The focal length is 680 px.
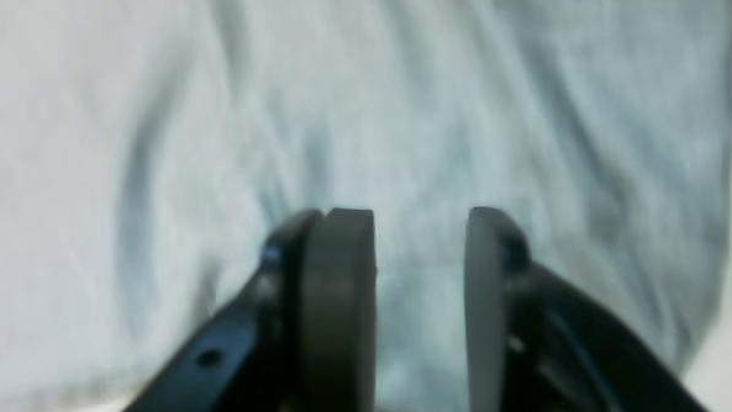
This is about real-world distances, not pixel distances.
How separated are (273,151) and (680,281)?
200 mm

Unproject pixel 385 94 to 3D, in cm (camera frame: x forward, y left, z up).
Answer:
(34.3, -1.1, 5.3)

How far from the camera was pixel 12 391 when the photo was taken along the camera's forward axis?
12.57 inches

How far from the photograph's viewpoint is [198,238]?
333 mm

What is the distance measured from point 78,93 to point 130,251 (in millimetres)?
117

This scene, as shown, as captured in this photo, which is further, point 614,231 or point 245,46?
point 245,46

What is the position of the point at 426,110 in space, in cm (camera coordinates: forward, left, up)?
(33.0, -3.0, 4.5)

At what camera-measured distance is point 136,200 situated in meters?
0.357

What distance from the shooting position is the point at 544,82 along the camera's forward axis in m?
0.317

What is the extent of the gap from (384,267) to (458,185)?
5.0cm

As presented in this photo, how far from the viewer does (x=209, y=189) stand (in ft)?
1.136

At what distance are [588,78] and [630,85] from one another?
19 millimetres

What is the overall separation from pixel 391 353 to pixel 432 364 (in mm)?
18

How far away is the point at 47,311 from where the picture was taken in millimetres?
338

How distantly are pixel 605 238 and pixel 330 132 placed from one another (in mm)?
144

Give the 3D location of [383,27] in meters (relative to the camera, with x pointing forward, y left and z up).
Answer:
(0.365, -0.011, 0.090)

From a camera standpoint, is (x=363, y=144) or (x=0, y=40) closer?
(x=363, y=144)

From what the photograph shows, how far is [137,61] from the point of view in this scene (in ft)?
1.340

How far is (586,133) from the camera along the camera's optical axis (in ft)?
0.970

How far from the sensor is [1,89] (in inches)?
16.97
